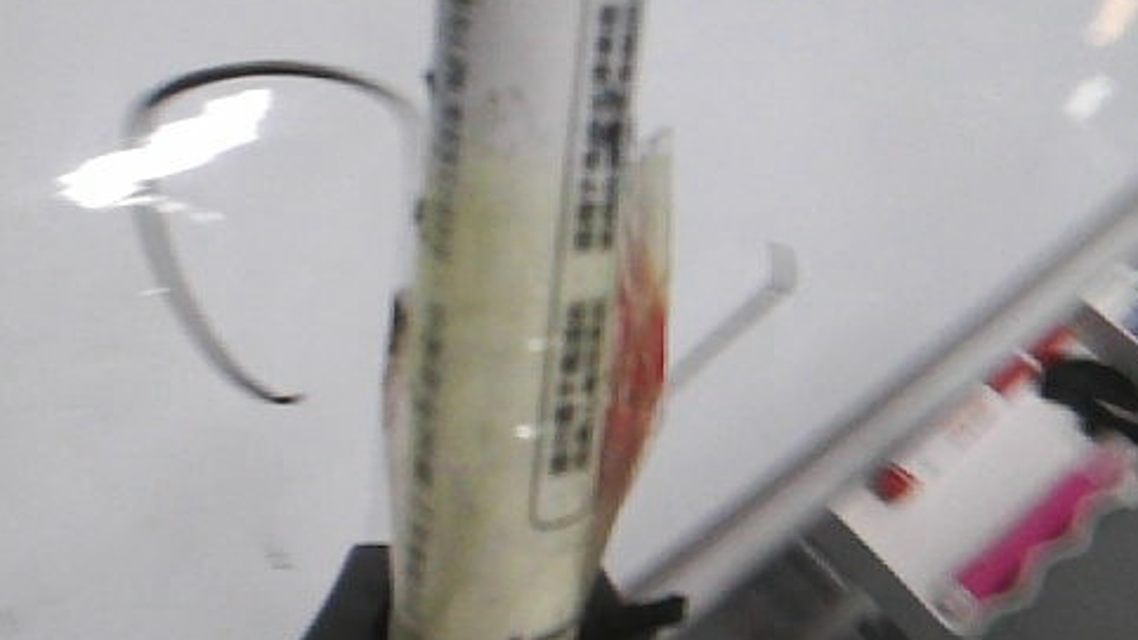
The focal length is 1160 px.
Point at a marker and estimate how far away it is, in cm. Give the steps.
Position in the image: (532, 251)
Edges: (409, 333), (611, 351)
Apparent span = √((611 - 409)² + (351 - 333)²) = 203 px
True span ≈ 1.4 cm
Distance = focal length · true span / apparent span = 1160 · 1.4 / 203 = 8.0 cm
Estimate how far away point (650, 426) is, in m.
0.115
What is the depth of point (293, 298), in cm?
26.0
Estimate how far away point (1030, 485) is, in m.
0.531
